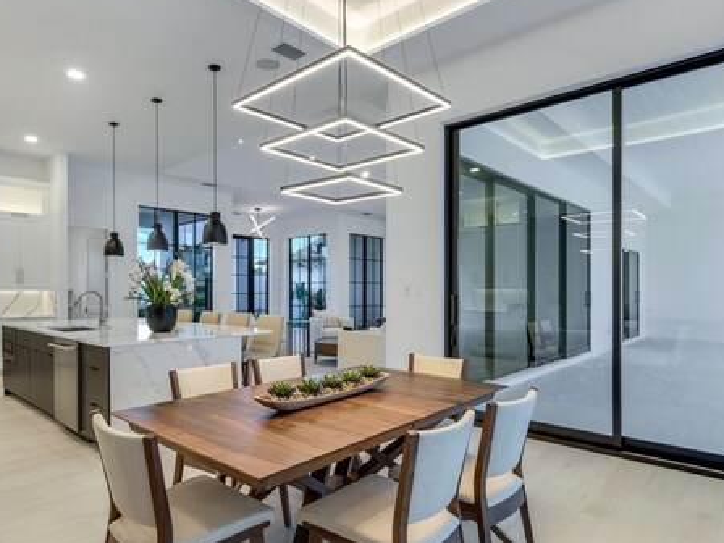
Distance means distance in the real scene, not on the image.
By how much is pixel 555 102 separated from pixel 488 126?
2.07 feet

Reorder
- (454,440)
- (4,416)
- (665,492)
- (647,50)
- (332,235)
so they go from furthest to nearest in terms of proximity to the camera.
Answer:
(332,235) → (4,416) → (647,50) → (665,492) → (454,440)

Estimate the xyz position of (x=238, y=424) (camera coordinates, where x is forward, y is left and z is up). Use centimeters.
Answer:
(185, 51, -63)

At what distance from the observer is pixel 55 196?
6882 mm

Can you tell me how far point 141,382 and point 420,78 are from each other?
3774 millimetres

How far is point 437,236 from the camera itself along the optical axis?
4568mm

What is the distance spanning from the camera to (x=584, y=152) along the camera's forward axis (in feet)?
13.5

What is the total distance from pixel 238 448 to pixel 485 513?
3.39 feet

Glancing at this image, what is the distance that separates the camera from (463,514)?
1.94 metres

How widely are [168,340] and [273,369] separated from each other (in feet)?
4.26

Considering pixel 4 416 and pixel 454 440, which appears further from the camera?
pixel 4 416

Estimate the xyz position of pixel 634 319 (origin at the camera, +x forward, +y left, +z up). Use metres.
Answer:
(3.77, -2.05, -0.38)

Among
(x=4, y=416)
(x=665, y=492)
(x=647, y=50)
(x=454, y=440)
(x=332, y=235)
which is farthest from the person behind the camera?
(x=332, y=235)

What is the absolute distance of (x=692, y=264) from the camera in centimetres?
359

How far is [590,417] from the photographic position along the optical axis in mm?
3933

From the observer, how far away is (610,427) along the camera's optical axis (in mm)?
3799

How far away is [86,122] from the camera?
5.66m

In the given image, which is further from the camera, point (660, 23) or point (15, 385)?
point (15, 385)

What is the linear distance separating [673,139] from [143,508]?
4128 millimetres

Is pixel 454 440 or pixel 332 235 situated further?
pixel 332 235

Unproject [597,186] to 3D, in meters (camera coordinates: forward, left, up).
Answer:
(4.01, -1.86, 0.66)

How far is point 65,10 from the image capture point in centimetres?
343

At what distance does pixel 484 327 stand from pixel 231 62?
340 centimetres
